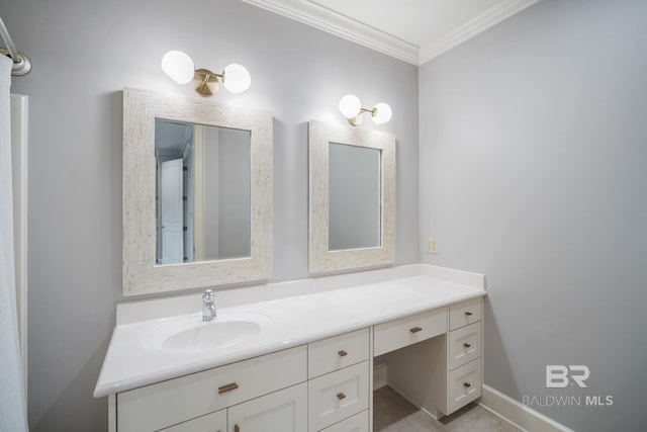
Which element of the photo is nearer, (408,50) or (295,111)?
(295,111)

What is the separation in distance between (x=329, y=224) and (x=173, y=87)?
1.05 metres

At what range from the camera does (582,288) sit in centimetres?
138

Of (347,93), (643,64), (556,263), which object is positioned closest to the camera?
(643,64)

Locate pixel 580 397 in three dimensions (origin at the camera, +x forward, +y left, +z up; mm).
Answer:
(1397, -1243, -874)

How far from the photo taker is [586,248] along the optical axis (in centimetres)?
136

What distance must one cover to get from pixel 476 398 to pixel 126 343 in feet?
6.25

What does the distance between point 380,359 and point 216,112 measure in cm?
190

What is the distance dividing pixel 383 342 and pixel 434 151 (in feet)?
4.52

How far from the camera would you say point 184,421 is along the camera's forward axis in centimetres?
93

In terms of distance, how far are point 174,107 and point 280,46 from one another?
0.69m

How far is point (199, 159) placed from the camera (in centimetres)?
141

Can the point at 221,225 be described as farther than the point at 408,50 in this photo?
No

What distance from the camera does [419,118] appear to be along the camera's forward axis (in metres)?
2.18

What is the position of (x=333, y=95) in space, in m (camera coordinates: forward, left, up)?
(1.78, -0.06, 0.74)

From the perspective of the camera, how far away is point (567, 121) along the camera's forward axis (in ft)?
4.63

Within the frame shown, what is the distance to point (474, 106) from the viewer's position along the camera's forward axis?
1821 mm

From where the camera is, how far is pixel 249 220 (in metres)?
1.51

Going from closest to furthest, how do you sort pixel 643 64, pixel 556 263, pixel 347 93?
pixel 643 64
pixel 556 263
pixel 347 93

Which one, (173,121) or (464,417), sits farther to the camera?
(464,417)

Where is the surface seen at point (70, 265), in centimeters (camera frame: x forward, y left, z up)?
(118, 103, -20)

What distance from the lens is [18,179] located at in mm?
1082

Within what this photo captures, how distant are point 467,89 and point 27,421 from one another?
271cm
